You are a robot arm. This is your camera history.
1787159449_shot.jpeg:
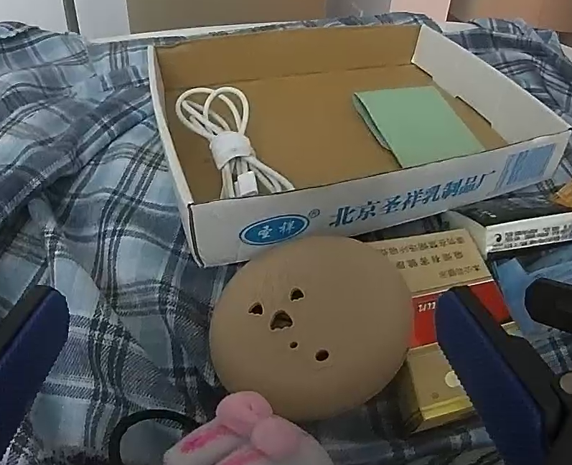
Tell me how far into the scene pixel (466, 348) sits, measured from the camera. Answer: approximately 9.9 centimetres
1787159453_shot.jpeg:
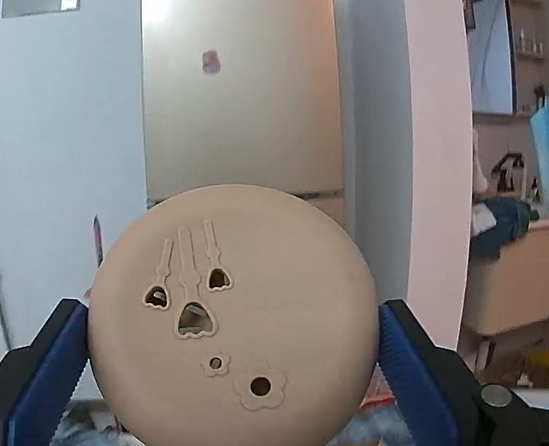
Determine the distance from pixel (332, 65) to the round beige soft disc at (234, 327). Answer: approximately 112.5 centimetres
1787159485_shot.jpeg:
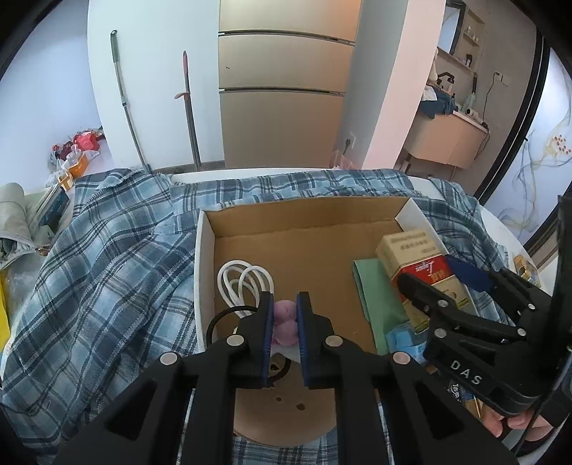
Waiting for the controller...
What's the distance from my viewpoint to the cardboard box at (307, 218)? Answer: approximately 22.9 centimetres
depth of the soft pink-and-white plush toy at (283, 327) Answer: approximately 10.9 centimetres
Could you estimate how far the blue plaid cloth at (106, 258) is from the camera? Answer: approximately 16.5 centimetres
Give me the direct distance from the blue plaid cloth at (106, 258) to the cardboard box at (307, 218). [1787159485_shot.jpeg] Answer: approximately 21.4 centimetres
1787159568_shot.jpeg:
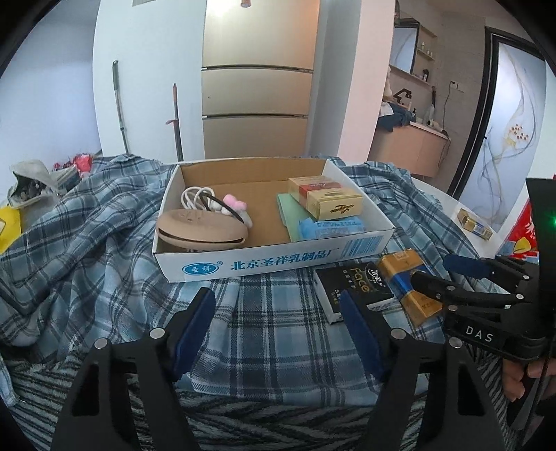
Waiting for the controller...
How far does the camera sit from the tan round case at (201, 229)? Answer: approximately 15.4 centimetres
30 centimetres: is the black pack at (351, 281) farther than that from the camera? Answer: no
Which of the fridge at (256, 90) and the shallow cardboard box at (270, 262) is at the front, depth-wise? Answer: the shallow cardboard box
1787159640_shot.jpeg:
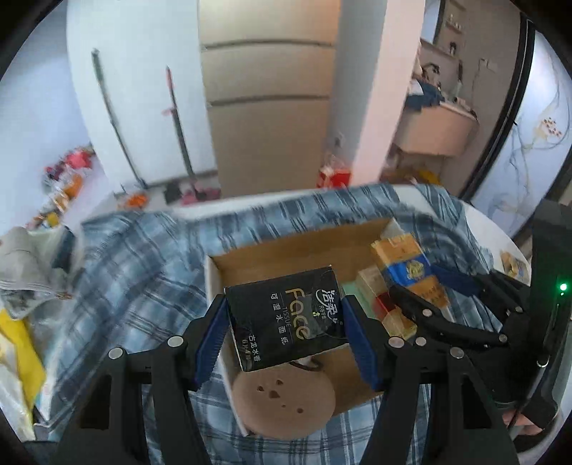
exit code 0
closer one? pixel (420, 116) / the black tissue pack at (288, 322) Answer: the black tissue pack at (288, 322)
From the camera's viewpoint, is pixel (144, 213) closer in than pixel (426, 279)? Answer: no
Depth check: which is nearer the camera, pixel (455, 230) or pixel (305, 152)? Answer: pixel (455, 230)
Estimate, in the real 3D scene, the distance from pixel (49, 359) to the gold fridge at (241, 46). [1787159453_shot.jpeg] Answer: approximately 109.3 centimetres
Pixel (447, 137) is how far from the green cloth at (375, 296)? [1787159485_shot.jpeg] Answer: approximately 145.9 centimetres
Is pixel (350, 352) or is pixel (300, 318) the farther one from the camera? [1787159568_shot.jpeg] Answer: pixel (300, 318)
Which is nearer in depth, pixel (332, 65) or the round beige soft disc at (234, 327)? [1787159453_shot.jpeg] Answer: the round beige soft disc at (234, 327)
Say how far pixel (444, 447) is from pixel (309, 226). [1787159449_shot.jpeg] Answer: approximately 11.2 centimetres
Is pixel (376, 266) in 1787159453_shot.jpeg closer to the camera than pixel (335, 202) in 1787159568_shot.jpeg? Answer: no
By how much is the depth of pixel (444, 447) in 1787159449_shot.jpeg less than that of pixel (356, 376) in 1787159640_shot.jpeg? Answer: 3.9 centimetres
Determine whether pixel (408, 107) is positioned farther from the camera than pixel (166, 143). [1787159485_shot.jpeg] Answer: no
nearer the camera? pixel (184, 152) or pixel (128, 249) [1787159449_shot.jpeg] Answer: pixel (128, 249)
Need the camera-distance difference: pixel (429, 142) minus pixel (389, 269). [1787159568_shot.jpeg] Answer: approximately 101.8 centimetres
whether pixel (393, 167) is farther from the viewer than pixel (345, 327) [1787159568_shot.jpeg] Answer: yes
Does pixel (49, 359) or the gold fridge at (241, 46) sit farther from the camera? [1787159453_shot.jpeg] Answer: the gold fridge at (241, 46)
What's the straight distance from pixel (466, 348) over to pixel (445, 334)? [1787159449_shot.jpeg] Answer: approximately 1.3 centimetres
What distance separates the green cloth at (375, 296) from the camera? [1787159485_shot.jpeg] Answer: approximately 18.7 centimetres
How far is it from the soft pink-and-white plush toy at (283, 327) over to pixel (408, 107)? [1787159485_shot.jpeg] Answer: approximately 127.0 centimetres
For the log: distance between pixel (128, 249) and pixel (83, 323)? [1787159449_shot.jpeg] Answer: approximately 5.0 centimetres
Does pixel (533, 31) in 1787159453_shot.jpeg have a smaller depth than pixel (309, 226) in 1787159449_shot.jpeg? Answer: no
